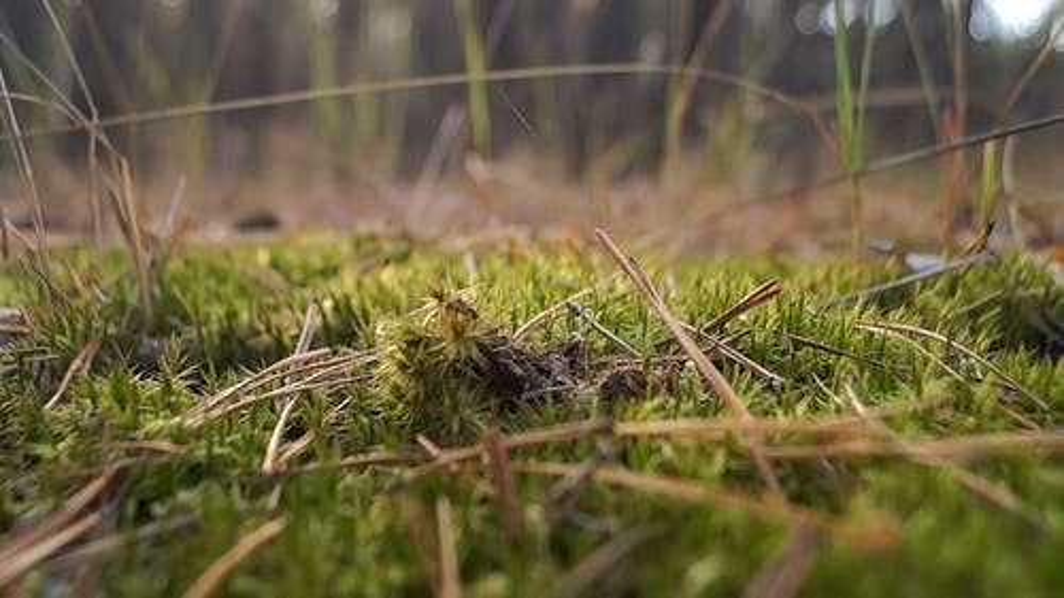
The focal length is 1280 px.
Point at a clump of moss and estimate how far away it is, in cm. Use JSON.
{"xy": [464, 369], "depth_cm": 24.3}
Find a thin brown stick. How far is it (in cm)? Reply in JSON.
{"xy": [722, 501], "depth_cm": 19.4}
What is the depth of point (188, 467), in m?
0.230
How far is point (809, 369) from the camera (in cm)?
25.8
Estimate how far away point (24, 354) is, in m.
0.281
